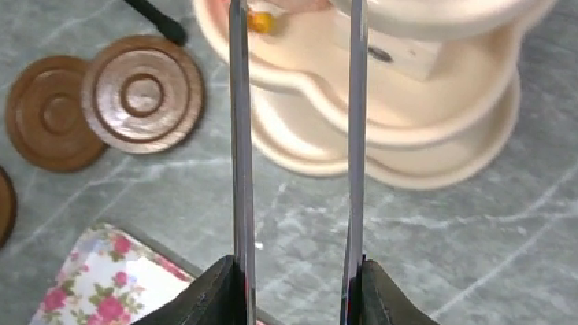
[request] If the robot shifts sideways to the camera's left, does it go away from or toward the floral tray near (112, 280)?
[reply] toward
[request] If the brown saucer near (140, 85) gets towed away from the middle of the image, which side goes last, right or left?
[reply] right
[request] Scanning this image left to right, as in English, would you reach the floral tray near (112, 280) before or after the centre?
[reply] before
